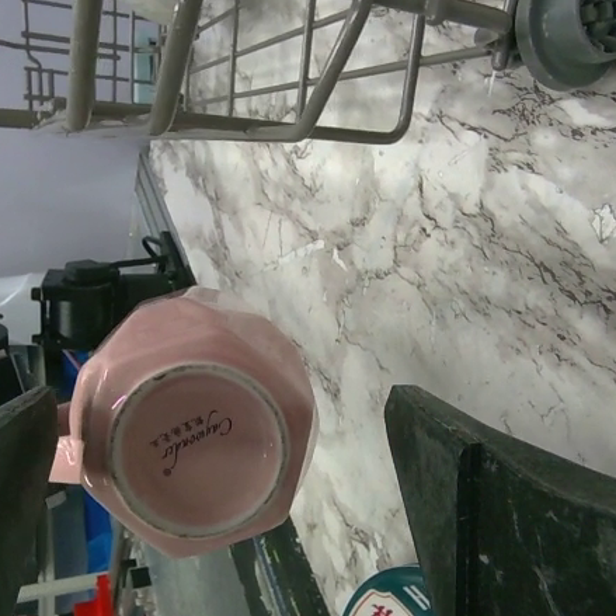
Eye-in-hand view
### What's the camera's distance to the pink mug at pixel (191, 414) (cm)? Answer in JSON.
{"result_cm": 13.9}

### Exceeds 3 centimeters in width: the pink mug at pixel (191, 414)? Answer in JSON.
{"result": true}

